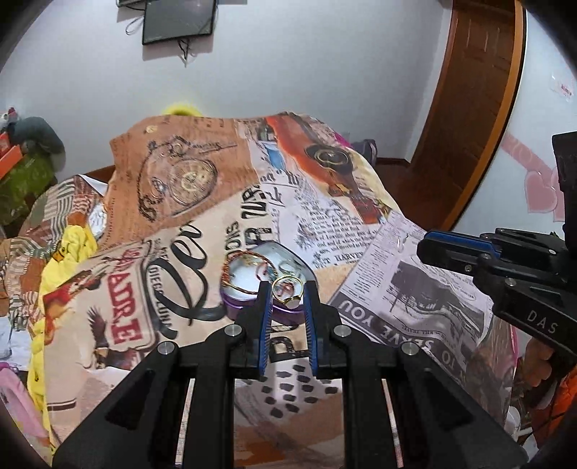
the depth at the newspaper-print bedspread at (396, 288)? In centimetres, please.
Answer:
That's 26.0 centimetres.
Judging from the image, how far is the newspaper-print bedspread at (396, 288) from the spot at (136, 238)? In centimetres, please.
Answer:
That's roughly 49.9 centimetres.
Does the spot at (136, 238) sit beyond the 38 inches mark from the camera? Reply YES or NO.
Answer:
NO
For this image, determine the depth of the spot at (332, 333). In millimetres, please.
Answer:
It's 78 millimetres away.
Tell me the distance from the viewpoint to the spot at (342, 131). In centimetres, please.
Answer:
Maybe 159.8 centimetres.
